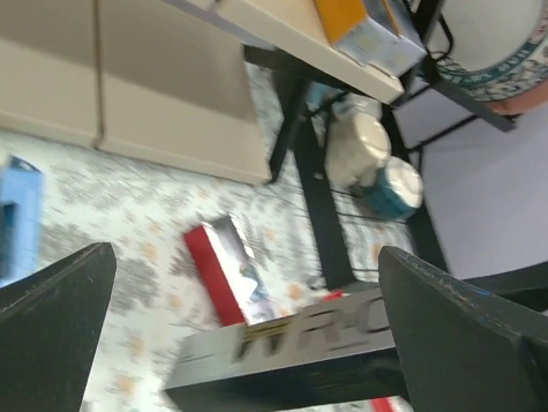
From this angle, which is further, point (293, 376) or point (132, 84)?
point (132, 84)

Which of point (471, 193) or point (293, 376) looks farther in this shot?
point (471, 193)

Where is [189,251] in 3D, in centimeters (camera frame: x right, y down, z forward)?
(-9.2, 4.9, 49.2)

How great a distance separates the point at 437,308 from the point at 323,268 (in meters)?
0.492

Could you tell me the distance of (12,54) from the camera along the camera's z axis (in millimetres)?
406

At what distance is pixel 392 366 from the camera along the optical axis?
8.92 inches

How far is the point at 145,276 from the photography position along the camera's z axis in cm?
44.4

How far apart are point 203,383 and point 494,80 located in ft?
1.742

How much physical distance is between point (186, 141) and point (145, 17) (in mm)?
175

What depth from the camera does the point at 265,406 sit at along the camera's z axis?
27.6cm

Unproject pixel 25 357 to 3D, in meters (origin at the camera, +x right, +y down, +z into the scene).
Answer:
(-0.051, 0.031, 0.091)

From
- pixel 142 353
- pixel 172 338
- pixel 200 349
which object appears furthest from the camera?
pixel 172 338

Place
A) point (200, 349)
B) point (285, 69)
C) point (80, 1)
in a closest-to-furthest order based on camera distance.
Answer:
point (200, 349), point (80, 1), point (285, 69)

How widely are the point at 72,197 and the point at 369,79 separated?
307 millimetres

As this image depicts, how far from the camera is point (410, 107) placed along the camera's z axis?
2.844 feet

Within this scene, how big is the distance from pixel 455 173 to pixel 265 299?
1.699 ft

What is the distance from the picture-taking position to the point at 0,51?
0.399 meters

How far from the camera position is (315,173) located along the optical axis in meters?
0.626

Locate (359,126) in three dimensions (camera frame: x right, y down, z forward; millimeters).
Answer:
(122, -114, 654)

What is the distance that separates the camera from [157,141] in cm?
48.8

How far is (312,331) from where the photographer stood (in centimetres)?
26.0

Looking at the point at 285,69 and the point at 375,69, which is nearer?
the point at 375,69

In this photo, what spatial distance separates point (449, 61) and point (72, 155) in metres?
0.481
